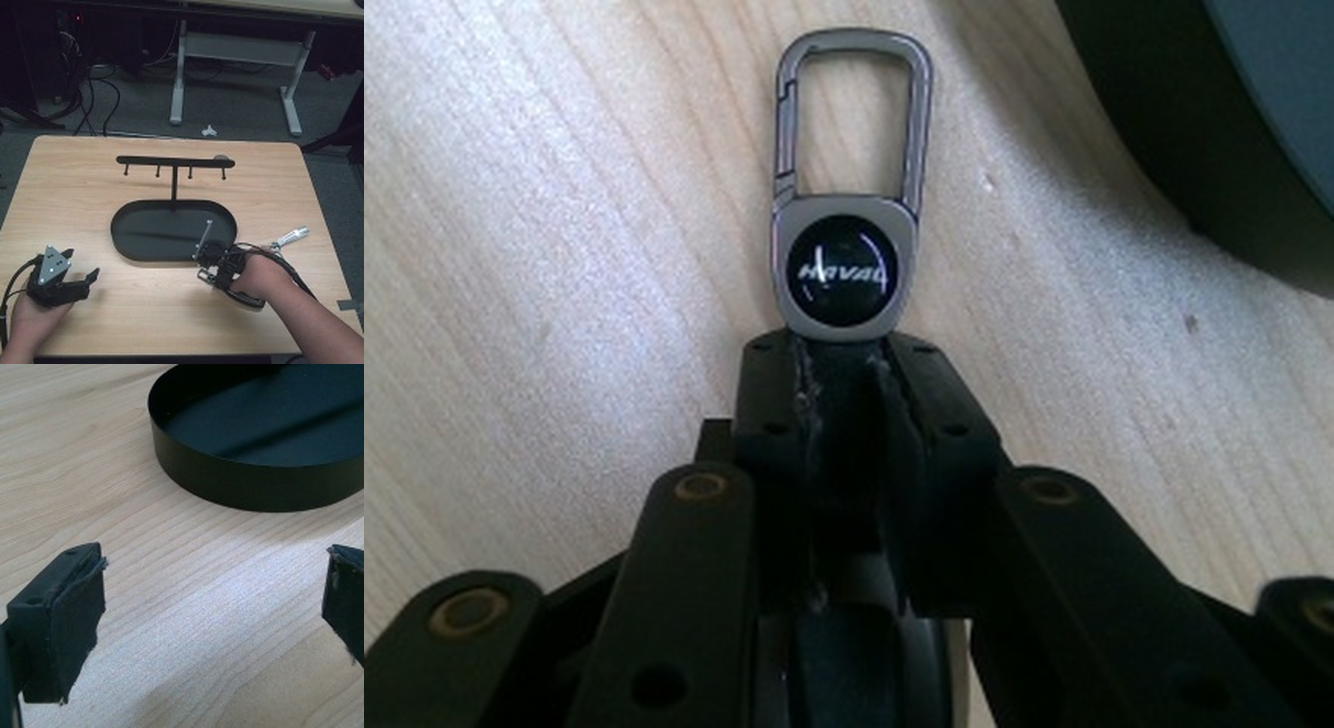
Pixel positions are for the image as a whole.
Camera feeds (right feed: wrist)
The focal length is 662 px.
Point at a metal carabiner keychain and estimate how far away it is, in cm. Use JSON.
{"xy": [848, 228], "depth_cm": 8.0}
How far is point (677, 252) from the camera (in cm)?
10.1
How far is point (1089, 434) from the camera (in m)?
0.109
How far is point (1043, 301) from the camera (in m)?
0.103
